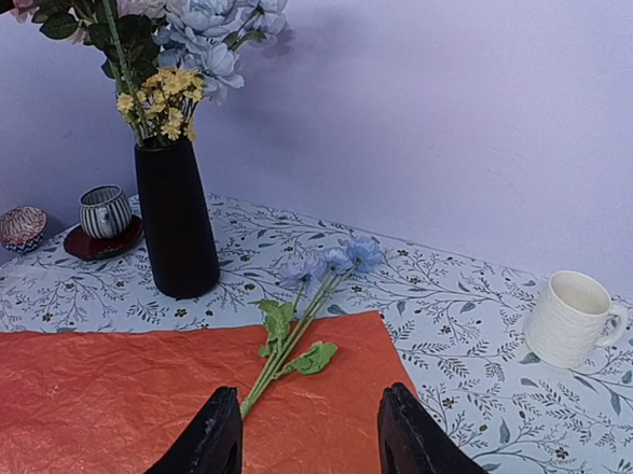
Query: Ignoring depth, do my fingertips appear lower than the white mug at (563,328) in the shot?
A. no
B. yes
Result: B
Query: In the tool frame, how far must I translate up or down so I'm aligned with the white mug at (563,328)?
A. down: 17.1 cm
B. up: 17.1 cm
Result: A
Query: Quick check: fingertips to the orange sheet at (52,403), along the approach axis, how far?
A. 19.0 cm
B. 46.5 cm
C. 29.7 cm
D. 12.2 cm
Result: D
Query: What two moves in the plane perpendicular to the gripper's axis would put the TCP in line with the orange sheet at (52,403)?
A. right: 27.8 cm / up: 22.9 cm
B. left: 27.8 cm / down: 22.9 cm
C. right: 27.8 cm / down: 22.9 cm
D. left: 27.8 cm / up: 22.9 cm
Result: B
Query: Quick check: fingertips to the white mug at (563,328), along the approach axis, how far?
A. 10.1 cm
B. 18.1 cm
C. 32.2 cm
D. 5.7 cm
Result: B
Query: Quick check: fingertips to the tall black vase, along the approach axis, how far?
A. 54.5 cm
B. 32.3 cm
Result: B
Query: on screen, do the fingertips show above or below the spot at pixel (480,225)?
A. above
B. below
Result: B
